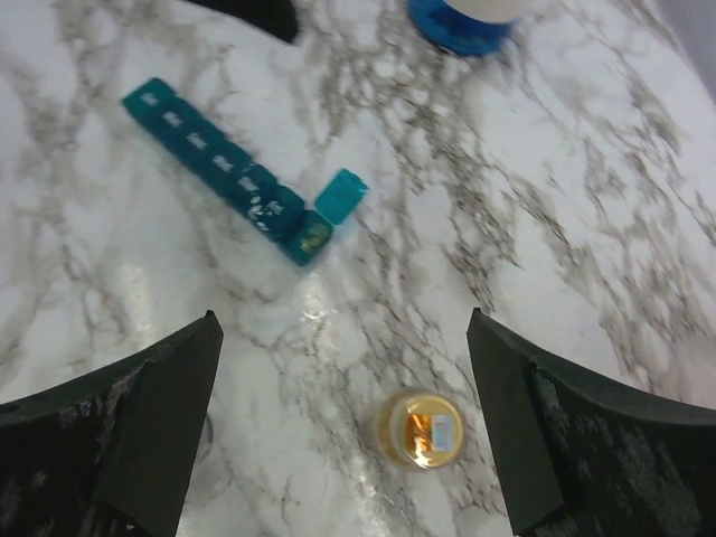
How far would my fingertips travel in a straight line to get to the teal pill-organiser strip near (276, 212)?
206 millimeters
